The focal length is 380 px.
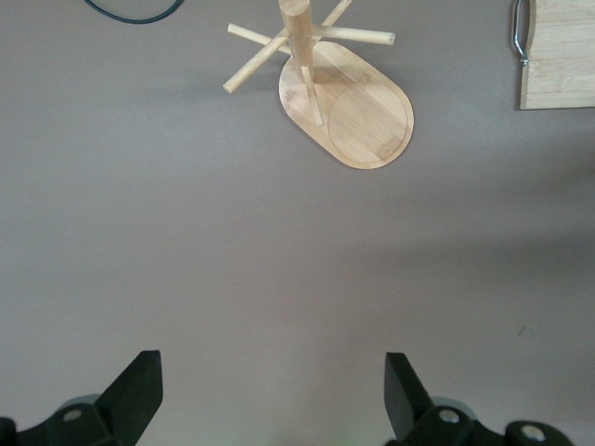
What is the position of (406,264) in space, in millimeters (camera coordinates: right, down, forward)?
(178, 68, 618)

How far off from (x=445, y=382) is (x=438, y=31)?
22.39 inches

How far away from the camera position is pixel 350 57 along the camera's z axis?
55.9cm

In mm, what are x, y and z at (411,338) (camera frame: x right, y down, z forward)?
(194, 198, 640)

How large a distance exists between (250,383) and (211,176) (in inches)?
14.57

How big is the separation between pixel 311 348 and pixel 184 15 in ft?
1.865

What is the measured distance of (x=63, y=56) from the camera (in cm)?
58.6

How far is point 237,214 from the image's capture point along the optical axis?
2.022 feet

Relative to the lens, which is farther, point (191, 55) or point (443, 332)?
point (443, 332)

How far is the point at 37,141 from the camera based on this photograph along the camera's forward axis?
2.001ft

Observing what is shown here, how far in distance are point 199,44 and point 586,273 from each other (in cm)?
71.0

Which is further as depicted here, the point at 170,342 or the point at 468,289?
the point at 170,342

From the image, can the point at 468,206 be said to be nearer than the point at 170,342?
Yes

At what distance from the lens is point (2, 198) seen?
62.8 centimetres

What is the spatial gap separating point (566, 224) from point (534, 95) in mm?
209

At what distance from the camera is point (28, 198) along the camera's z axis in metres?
0.626

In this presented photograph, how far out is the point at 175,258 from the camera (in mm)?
634

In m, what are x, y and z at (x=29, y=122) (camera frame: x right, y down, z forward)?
(-0.429, -0.161, 0.605)

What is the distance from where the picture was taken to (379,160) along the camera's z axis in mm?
582

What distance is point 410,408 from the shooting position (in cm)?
11.4

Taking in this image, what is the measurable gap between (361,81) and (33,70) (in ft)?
1.666
